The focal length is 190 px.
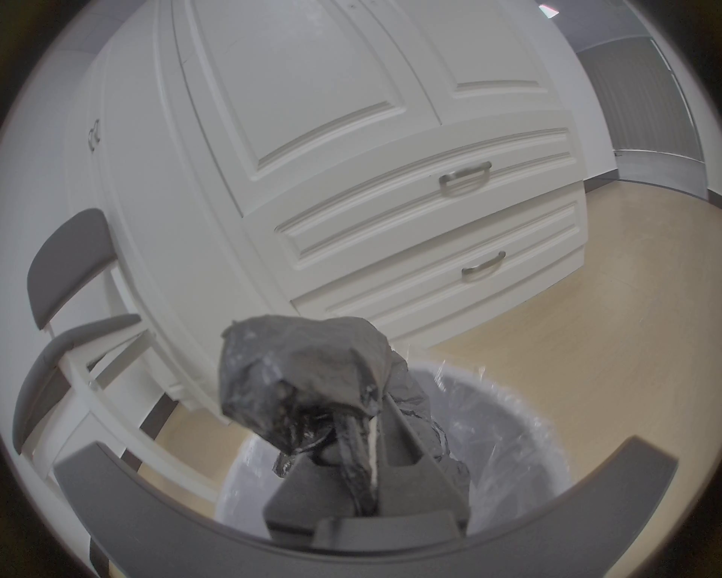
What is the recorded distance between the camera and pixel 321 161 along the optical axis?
287 mm

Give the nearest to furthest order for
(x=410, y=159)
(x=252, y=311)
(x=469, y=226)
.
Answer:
(x=410, y=159)
(x=469, y=226)
(x=252, y=311)

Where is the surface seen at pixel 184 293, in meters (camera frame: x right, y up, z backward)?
(-0.429, -0.009, -0.371)

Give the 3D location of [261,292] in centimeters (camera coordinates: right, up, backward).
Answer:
(-20.6, -0.5, -37.8)

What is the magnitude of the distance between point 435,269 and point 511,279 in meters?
0.207

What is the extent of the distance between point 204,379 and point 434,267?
0.733 metres

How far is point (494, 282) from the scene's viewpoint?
0.389m

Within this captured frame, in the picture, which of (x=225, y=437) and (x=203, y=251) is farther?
(x=225, y=437)

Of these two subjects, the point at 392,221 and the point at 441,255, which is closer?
the point at 392,221

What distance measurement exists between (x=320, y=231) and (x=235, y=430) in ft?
2.019

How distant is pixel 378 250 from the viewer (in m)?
0.340

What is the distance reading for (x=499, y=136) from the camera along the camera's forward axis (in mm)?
256

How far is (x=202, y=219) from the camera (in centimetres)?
31.1

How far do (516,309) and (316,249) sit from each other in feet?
1.643

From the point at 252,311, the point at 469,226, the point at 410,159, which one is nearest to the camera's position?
the point at 410,159

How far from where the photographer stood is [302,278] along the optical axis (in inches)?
14.07

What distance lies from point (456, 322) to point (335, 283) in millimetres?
295

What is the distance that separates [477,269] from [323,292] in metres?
0.320

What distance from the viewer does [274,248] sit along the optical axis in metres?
0.333

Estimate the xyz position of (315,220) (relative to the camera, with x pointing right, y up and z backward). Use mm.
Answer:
(-78, 117, -317)

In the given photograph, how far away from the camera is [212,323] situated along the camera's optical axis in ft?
1.331

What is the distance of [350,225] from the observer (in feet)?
1.054

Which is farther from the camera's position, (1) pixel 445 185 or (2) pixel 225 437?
(2) pixel 225 437
